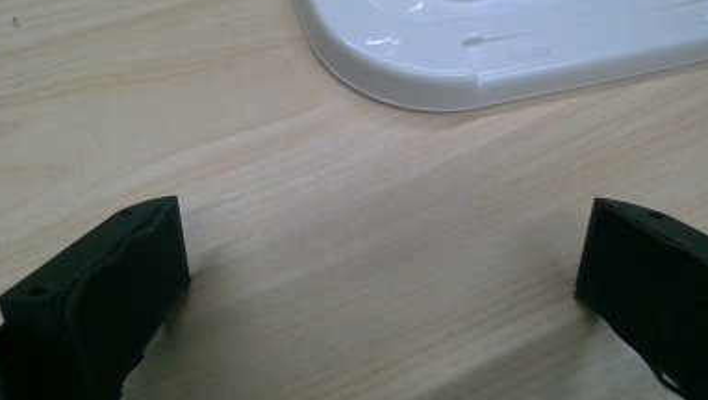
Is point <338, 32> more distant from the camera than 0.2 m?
Nope.
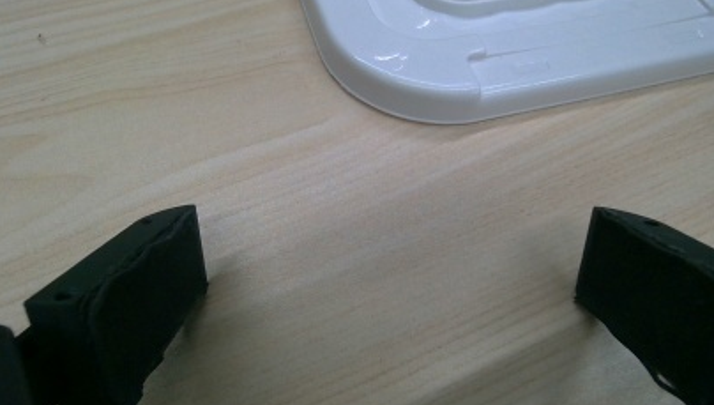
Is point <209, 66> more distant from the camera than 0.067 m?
Yep.
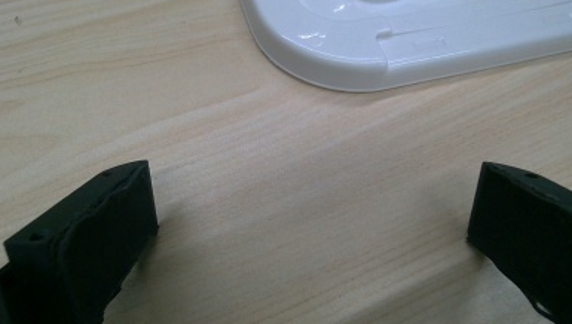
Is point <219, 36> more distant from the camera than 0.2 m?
Nope.
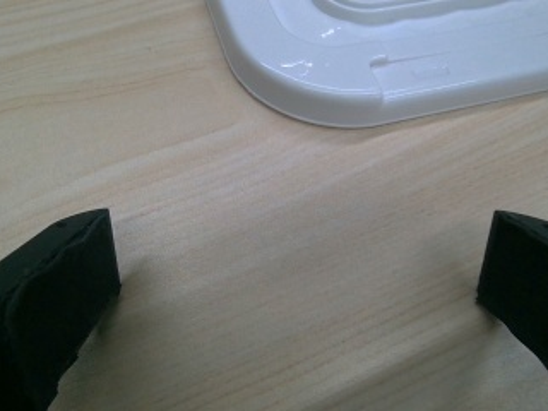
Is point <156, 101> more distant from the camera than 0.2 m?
Nope.
